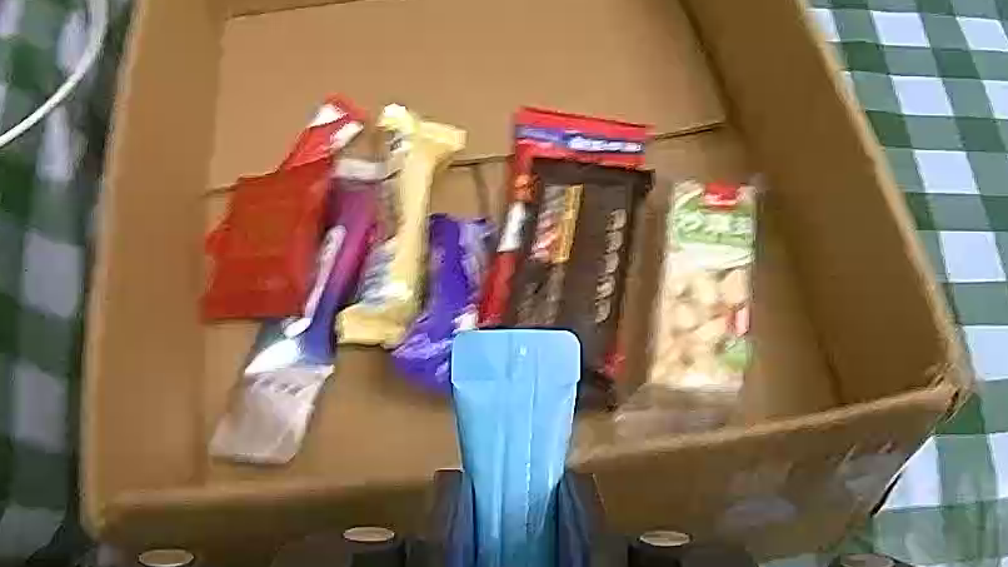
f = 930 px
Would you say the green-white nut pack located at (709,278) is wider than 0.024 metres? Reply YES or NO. YES
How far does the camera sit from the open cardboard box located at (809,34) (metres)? Estimated at 0.355 metres.
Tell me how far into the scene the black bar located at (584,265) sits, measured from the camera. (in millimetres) Looks like 382 millimetres.
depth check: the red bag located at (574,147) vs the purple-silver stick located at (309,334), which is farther The red bag sits farther back.
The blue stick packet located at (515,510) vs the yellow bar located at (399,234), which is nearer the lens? Closer: the blue stick packet
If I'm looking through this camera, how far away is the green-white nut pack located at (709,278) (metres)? It's 0.373 metres away.
